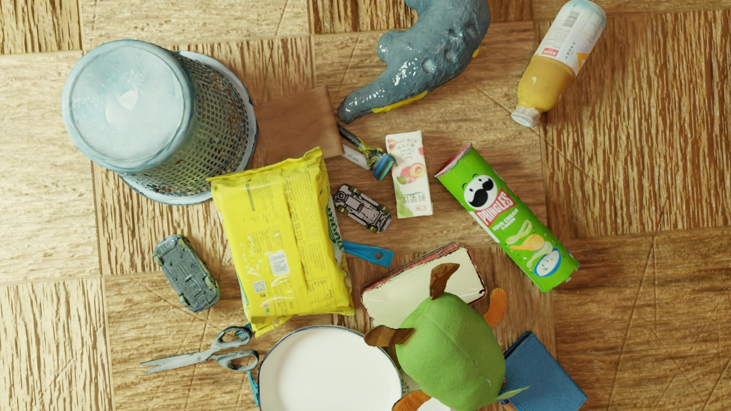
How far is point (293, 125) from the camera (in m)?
0.742
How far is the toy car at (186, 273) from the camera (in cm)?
75.9
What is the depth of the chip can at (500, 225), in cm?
75.5
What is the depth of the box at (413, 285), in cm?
74.8
